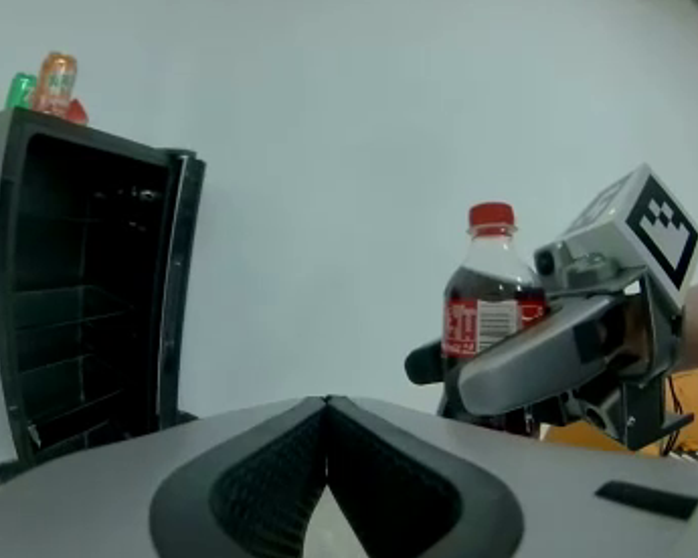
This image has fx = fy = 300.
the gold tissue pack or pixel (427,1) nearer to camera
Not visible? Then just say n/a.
n/a
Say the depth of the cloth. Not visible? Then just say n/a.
n/a
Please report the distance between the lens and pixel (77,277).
Approximately 685mm.
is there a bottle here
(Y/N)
Y.
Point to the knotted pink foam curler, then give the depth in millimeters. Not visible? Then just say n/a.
n/a
